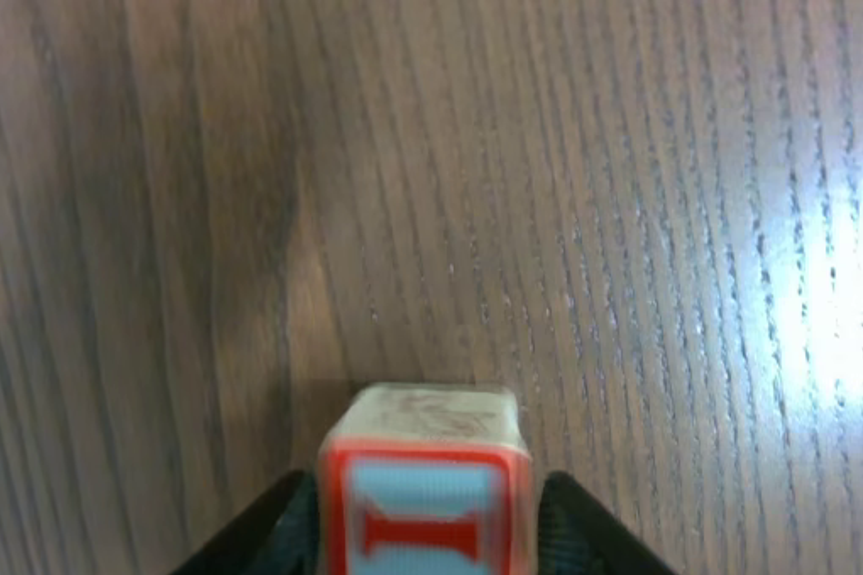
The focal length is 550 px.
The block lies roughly 1.9 cm from the fingertips.
